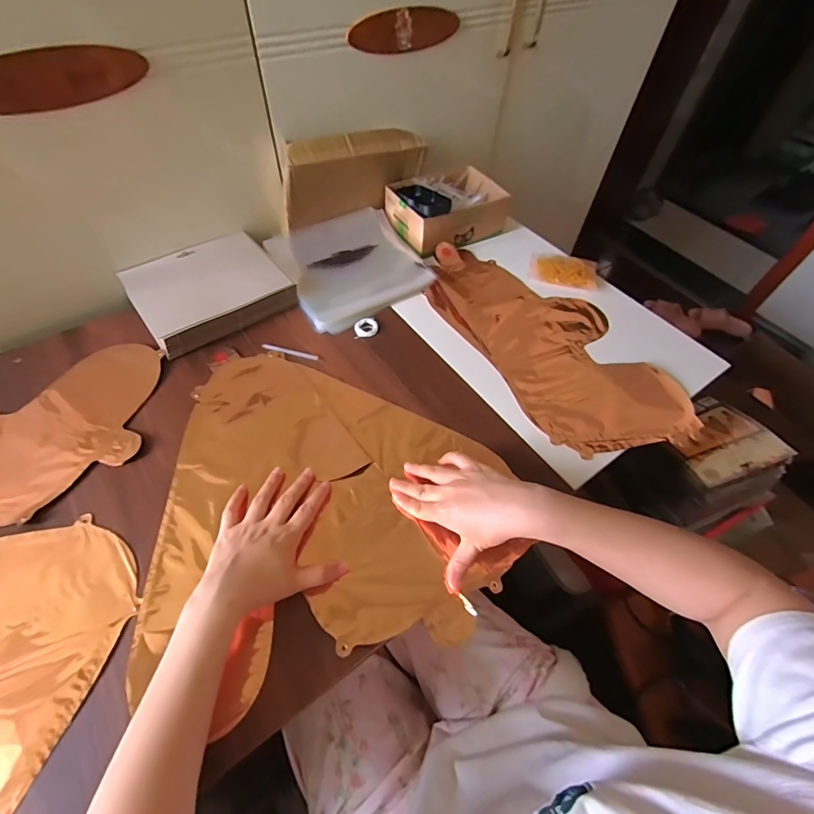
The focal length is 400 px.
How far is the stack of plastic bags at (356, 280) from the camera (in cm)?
65.8
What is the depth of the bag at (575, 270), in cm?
67.6
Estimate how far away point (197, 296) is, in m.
0.578
